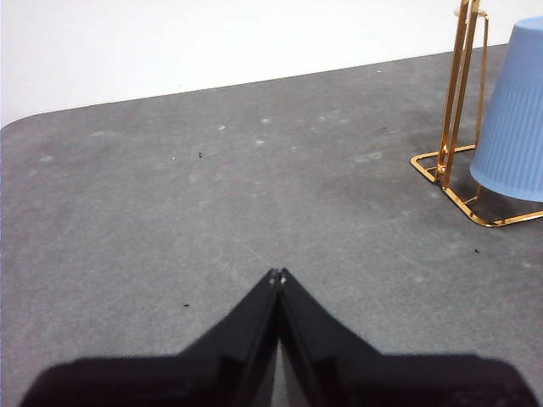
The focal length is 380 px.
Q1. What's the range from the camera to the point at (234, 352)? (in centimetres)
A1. 7.9 cm

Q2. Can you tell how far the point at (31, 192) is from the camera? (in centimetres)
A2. 44.2 cm

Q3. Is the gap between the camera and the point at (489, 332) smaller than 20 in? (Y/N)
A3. Y

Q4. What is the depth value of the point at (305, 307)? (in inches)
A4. 3.9 in

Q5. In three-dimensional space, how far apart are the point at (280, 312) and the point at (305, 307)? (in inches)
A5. 0.5 in

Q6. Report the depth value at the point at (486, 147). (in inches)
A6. 11.0 in

